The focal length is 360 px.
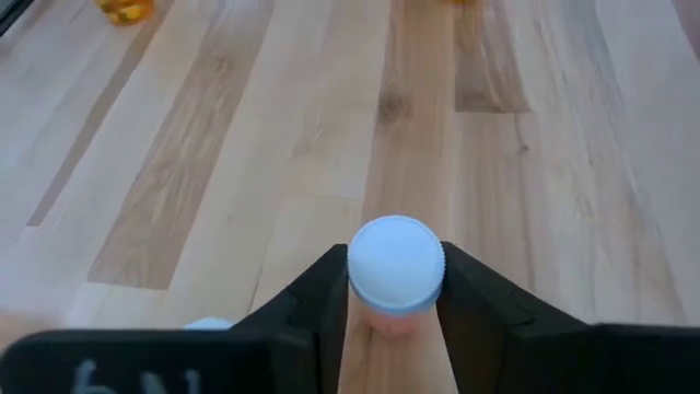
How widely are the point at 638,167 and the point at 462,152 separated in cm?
8.2

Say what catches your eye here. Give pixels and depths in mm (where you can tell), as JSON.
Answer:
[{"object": "white cap", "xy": [396, 263], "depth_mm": 91}, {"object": "small pinkish medicine bottle", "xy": [388, 322]}]

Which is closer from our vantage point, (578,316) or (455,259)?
(455,259)

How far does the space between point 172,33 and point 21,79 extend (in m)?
0.11

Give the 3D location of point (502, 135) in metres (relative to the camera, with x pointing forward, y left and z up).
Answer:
(0.185, -0.079, 0.034)

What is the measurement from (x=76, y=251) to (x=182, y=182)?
0.06m

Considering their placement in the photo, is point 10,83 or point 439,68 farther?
point 10,83

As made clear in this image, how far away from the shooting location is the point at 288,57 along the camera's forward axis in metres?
0.24

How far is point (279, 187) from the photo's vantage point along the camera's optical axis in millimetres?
185

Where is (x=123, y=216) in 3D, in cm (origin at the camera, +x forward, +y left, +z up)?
(18.7, 12.4, -0.9)

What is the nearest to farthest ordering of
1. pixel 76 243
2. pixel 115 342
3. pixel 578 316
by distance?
pixel 115 342
pixel 578 316
pixel 76 243

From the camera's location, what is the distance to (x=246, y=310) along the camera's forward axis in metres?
0.15

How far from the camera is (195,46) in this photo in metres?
0.25

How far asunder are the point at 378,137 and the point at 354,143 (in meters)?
0.01

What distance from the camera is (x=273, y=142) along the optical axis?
0.657ft

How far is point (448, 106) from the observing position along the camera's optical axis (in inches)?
7.83

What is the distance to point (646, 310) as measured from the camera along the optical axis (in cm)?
13.6

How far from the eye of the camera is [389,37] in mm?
234
